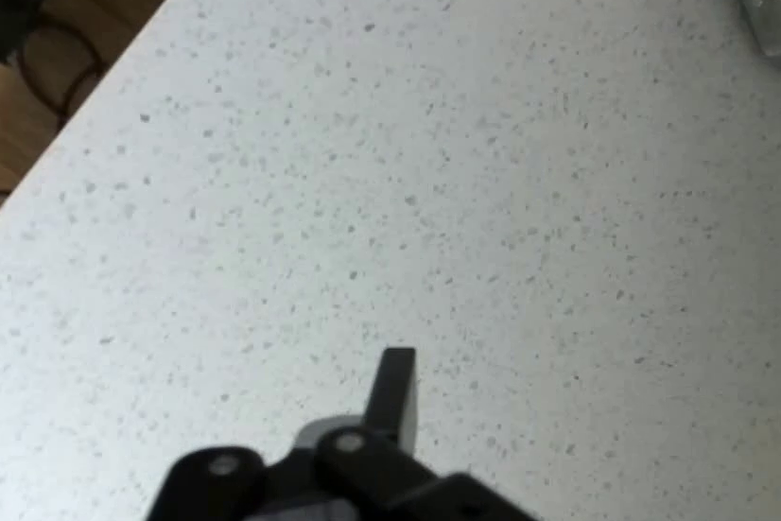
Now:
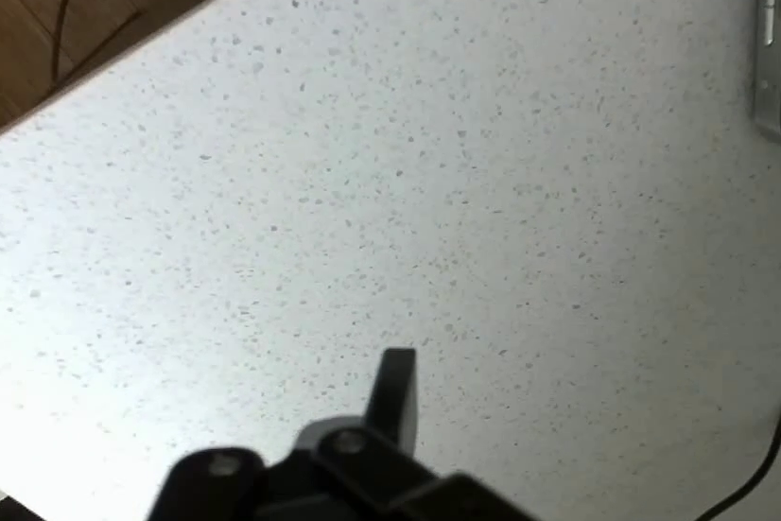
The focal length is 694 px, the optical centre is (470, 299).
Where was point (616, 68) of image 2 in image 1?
[568, 54]
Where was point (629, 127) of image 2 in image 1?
[612, 118]
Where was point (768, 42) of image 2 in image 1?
out of view
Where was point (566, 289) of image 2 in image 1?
[619, 343]
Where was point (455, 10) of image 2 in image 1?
[343, 57]
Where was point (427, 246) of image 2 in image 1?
[424, 352]
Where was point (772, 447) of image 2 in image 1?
out of view
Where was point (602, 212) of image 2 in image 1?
[623, 233]
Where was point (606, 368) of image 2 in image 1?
[709, 423]
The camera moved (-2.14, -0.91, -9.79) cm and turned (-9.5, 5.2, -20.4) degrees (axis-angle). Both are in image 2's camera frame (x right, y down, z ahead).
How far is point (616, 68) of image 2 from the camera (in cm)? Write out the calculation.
In image 1: (568, 54)
Lens distortion: small
With the camera's turn undone = (568, 54) rotated by (9.5, -5.2, 20.4) degrees = (615, -35)
Parallax in y = -35 - 68 = -103 px
Pixels from centre = -35 - 299 = -334 px
Depth = (focal length * move down - pixels from centre * move ahead) / parallax = (694 * (-0.91) - (-334) * (-9.79)) / (-103) = (-631.54 - 3269.86) / (-103) = -3901.4 / (-103) = 37.9 cm
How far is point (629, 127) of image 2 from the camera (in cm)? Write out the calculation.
In image 1: (612, 118)
Lens distortion: small
With the camera's turn undone = (612, 118) rotated by (9.5, -5.2, 20.4) degrees = (631, 49)
Parallax in y = 49 - 127 = -78 px
Pixels from centre = 49 - 299 = -250 px
Depth = (focal length * move down - pixels from centre * move ahead) / parallax = (694 * (-0.91) - (-250) * (-9.79)) / (-78) = (-631.54 - 2447.5) / (-78) = -3079.04 / (-78) = 39.5 cm
